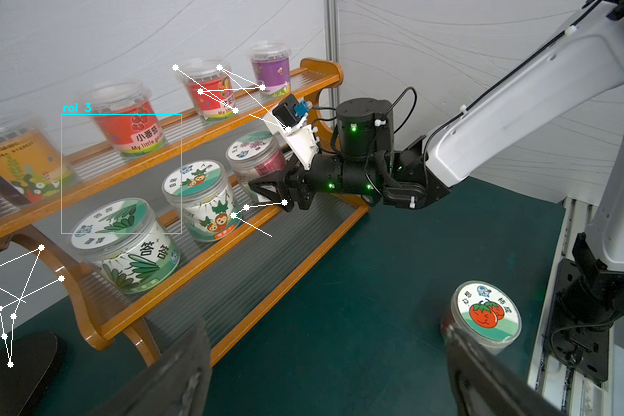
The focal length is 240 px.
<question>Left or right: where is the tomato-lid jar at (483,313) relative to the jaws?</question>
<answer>right</answer>
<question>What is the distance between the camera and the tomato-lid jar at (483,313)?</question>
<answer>328 mm</answer>
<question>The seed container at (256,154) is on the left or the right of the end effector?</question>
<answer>left</answer>
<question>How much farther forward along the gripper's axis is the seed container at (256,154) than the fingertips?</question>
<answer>279 mm</answer>
